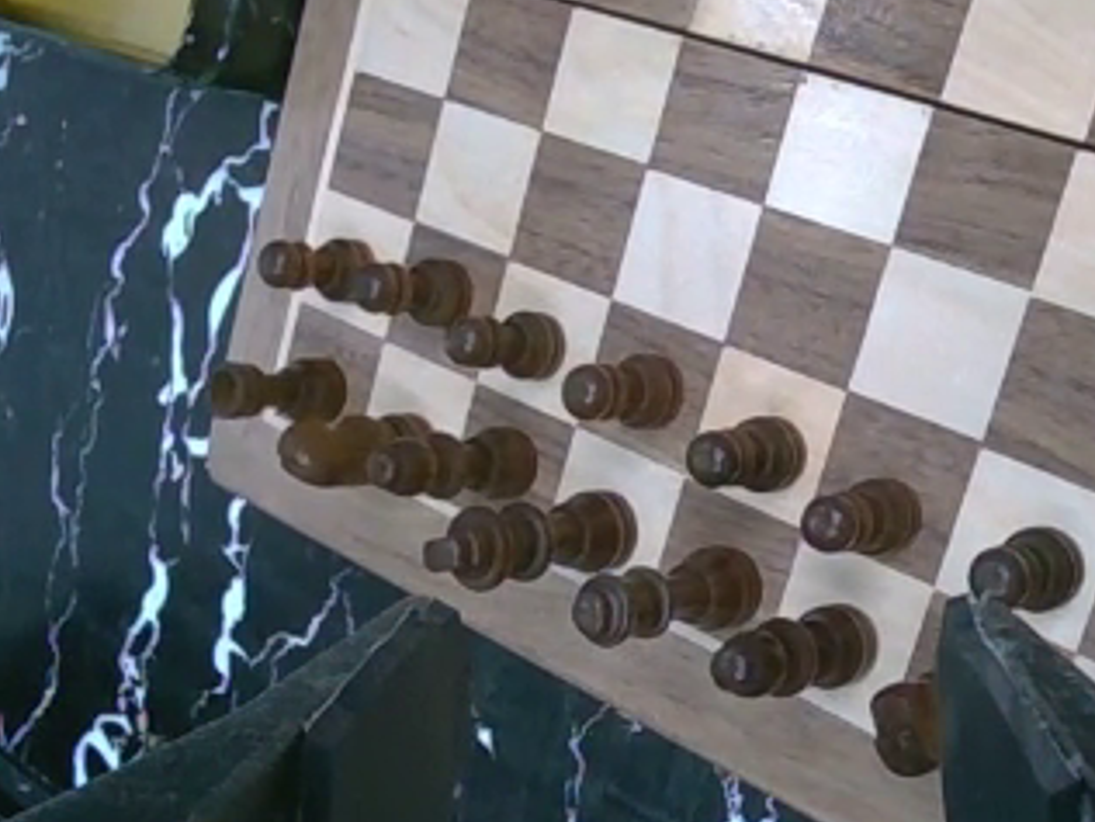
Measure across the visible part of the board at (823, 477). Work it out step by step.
Physical size ≈ 14.1 cm
Endpoints: (738, 772), (931, 105)
Apparent size = √((931 − 738)² + (772 − 105)²) = 694 px
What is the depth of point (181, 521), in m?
0.440
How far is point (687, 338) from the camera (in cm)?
32.0
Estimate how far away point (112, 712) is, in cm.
45.9
